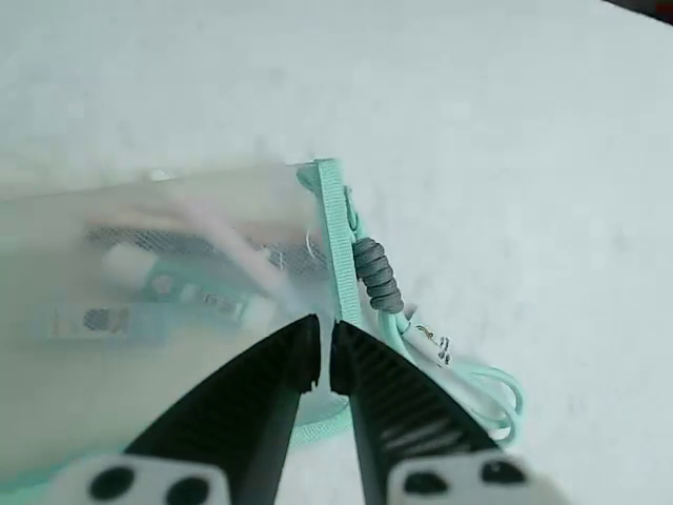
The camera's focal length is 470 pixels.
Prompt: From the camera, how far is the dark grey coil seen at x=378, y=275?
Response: 23.2 centimeters from the camera.

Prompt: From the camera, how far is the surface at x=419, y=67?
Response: 30.4 centimeters from the camera.

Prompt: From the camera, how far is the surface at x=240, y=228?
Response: 25.1 centimeters from the camera.

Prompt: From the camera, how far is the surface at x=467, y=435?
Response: 8.8 centimeters from the camera.

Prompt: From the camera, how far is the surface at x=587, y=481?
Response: 24.3 centimeters from the camera.

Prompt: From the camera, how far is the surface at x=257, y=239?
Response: 25.1 centimeters from the camera.

